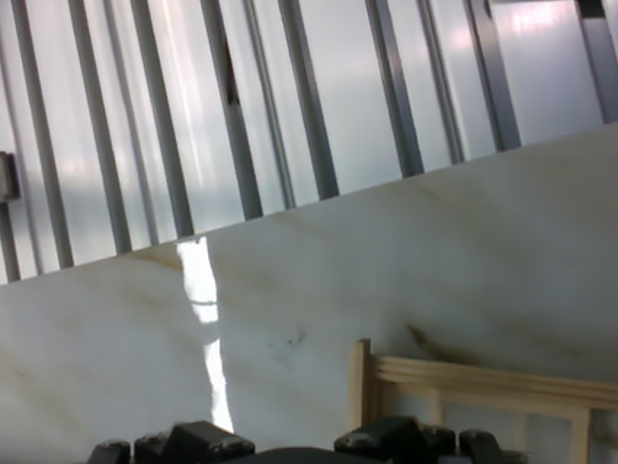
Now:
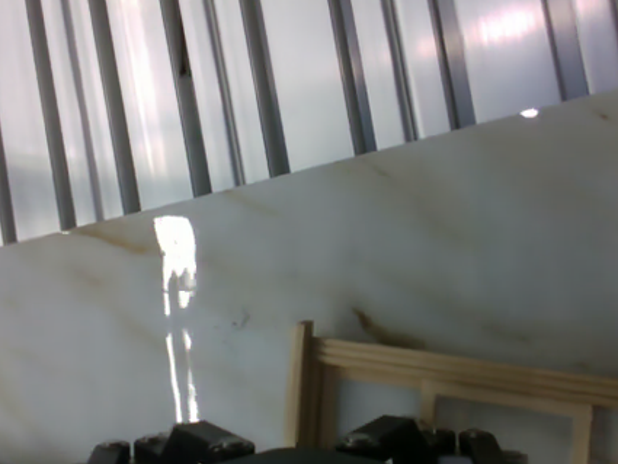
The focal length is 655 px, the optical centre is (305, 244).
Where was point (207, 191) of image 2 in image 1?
[258, 213]
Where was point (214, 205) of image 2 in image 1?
[265, 227]
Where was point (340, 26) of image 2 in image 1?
[385, 52]
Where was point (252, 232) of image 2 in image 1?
[303, 252]
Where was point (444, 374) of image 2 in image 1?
[500, 388]
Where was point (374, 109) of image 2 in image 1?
[421, 131]
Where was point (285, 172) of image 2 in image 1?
[335, 194]
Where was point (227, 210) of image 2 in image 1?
[278, 231]
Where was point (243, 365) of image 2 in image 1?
[298, 381]
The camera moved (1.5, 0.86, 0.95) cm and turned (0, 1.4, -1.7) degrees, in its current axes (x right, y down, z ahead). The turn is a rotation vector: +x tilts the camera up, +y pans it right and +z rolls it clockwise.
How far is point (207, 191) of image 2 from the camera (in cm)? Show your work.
Same point in image 1: (258, 213)
Lens distortion: small
Corrected for the turn = (258, 213) rotated by (0, -1.4, 1.7) degrees = (243, 211)
Disparity in x = 243 - 207 = 36 px
Pixels from centre = 243 - 305 = -62 px
Depth = (focal length × move right - pixels from centre × move ahead) / disparity = (655 × 1.5 - (-62) × 0.95) / 36 = (982.5 - (-58.9)) / 36 = 1041.4 / 36 = 28.9 cm
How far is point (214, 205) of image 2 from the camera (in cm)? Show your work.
Same point in image 1: (265, 227)
Lens distortion: small
Corrected for the turn = (265, 227) rotated by (0, -1.4, 1.7) degrees = (249, 226)
Disparity in x = 249 - 214 = 35 px
Pixels from centre = 249 - 305 = -56 px
Depth = (focal length × move right - pixels from centre × move ahead) / disparity = (655 × 1.5 - (-56) × 0.95) / 35 = (982.5 - (-53.2)) / 35 = 1035.7 / 35 = 29.6 cm
